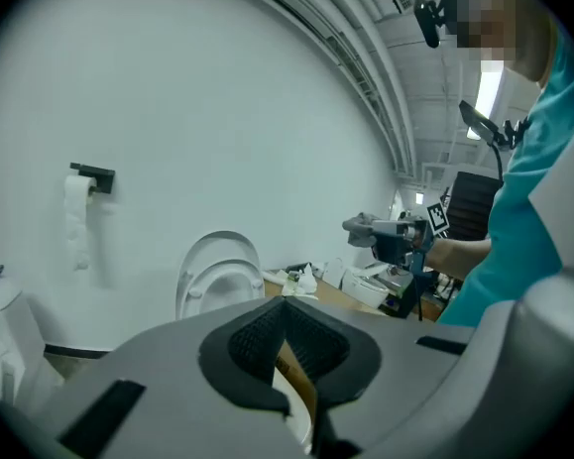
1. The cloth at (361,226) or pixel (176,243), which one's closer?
the cloth at (361,226)
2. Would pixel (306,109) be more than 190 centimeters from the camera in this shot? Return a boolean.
false
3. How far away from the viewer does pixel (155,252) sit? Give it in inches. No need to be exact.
22 inches
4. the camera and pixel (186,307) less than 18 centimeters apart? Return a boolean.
false
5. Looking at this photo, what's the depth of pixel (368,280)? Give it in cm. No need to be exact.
195 centimeters
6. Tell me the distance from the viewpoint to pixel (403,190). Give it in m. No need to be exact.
3.56 meters
